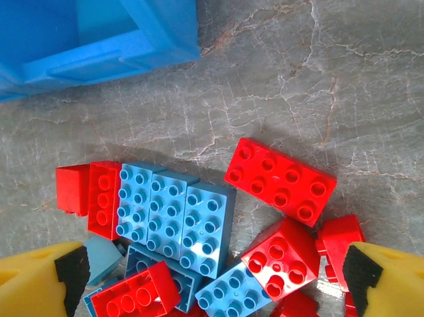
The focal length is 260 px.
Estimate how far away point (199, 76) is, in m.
0.199
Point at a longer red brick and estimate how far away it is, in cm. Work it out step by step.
Location: (281, 180)
Endpoints: (233, 157), (326, 203)
Apparent size = √((326 − 233)² + (203 − 157)²) = 104 px
True size ≈ 6.3 cm
Depth = focal length × true size ÷ apparent size = 260 × 6.3 ÷ 104 = 15.8 cm
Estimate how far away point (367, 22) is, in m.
0.150
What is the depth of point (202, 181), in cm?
20.5
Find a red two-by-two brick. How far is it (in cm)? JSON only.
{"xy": [281, 258], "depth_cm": 14.5}
